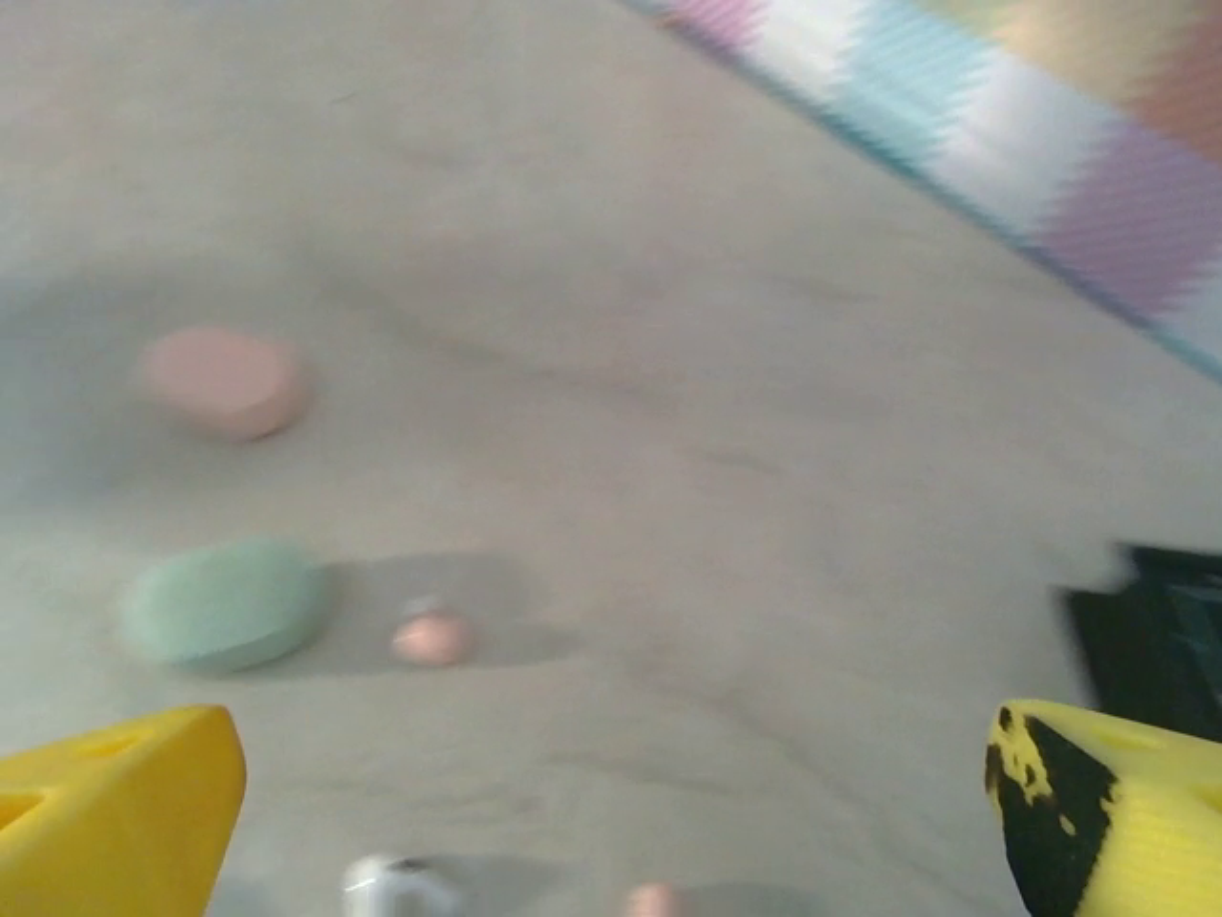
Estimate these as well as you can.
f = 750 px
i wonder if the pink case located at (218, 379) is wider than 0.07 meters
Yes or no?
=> No
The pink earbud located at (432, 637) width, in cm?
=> 2.6
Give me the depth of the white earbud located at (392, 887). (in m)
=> 0.227
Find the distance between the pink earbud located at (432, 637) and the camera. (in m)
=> 0.263
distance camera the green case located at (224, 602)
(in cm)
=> 24.7
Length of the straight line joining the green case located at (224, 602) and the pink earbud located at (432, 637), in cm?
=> 6.9
